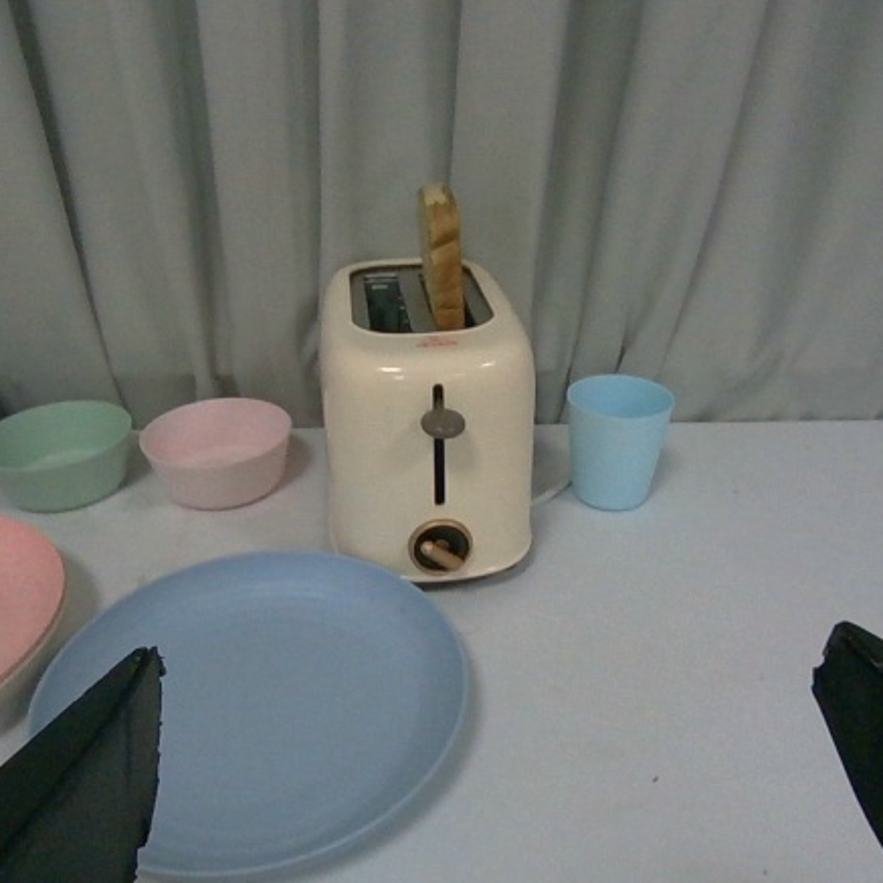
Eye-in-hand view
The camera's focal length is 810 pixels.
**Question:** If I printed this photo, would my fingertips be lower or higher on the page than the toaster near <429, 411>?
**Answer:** The fingertips are lower in the photo.

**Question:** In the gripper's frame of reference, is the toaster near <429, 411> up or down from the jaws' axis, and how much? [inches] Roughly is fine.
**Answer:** The gripper should go 5 in down.

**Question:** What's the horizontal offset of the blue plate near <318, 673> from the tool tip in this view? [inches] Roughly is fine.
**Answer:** Around 2 in left.

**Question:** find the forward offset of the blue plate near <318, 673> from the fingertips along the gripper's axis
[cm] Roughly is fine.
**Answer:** Approximately 26 cm.

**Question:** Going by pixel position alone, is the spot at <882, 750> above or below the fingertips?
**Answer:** The spot at <882, 750> appears below the fingertips in the picture.

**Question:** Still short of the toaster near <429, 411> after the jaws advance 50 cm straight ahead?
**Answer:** No

